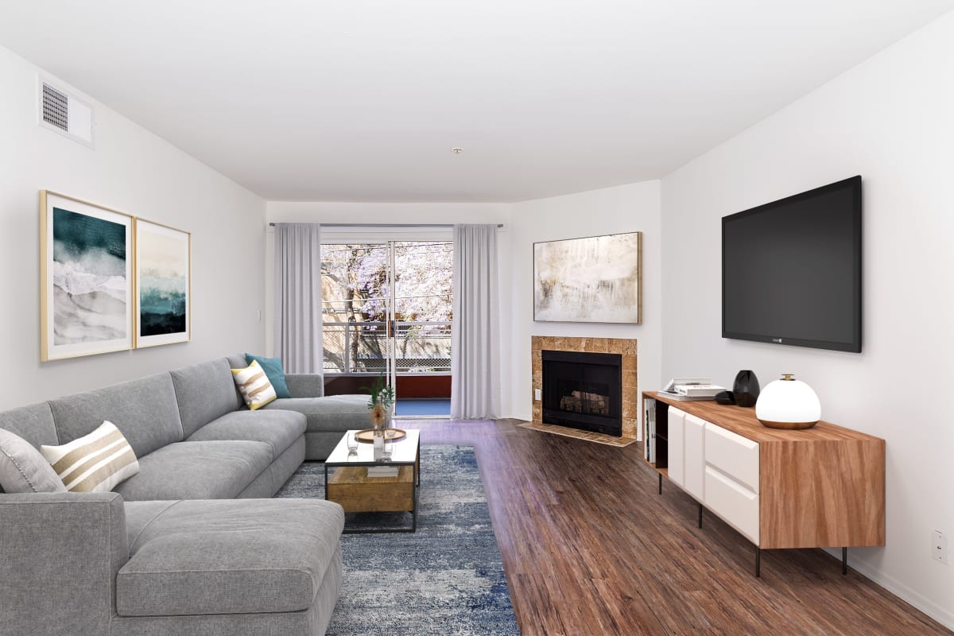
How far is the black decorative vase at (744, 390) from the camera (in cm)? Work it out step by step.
Endpoints: (746, 369), (746, 407)
Physical size ≈ 22.5 cm
Apparent size = 407 - 369 = 38 px
Focal length ≈ 560 px
Distance from the camera = focal length · physical size / apparent size = 560 · 22.5 / 38 = 331.6 cm
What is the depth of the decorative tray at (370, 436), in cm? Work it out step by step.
Endpoints: (354, 436), (406, 434)
Physical size ≈ 35.4 cm
Apparent size = √((406 - 354)² + (436 - 434)²) = 52 px
Distance from the camera = focal length · physical size / apparent size = 560 · 35.4 / 52 = 381.2 cm
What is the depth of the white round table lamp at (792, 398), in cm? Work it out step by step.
Endpoints: (755, 406), (821, 406)
Physical size ≈ 32.5 cm
Apparent size = 821 - 755 = 66 px
Distance from the camera = focal length · physical size / apparent size = 560 · 32.5 / 66 = 275.8 cm
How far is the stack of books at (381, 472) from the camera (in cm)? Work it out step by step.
Endpoints: (367, 471), (399, 471)
Physical size ≈ 19.1 cm
Apparent size = 399 - 367 = 32 px
Distance from the camera = focal length · physical size / apparent size = 560 · 19.1 / 32 = 334.2 cm
